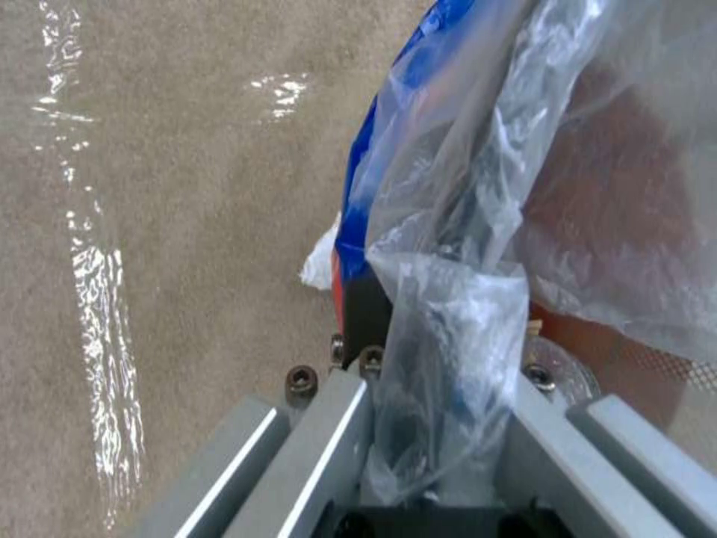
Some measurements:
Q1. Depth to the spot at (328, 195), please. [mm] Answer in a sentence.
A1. Along the camera's viewing axis, the spot at (328, 195) is 441 millimeters out.

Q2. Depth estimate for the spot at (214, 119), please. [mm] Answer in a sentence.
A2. From the viewpoint of this photo, the spot at (214, 119) is 412 millimeters away.

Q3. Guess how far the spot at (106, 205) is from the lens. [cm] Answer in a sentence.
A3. The z-distance from the camera to the spot at (106, 205) is 37.8 centimeters.

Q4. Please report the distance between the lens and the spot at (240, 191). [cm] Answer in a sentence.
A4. The camera is separated from the spot at (240, 191) by 41.4 centimeters.

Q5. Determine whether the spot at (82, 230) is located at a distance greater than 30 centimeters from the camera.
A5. Yep.

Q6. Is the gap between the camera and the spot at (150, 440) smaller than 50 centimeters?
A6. Yep.

